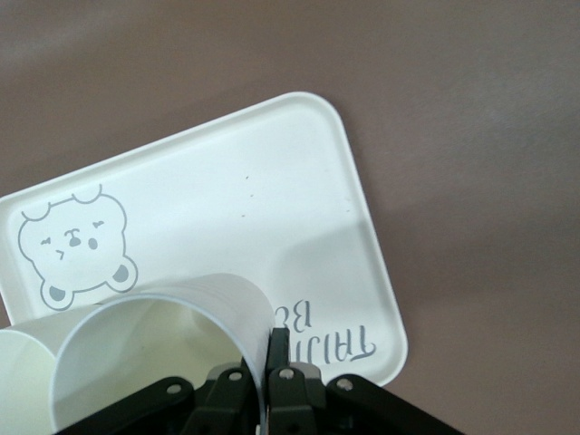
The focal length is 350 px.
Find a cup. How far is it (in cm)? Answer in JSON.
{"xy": [182, 330], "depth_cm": 19.2}
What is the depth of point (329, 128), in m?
0.253
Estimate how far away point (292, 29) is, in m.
0.257
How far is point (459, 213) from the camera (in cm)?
24.9
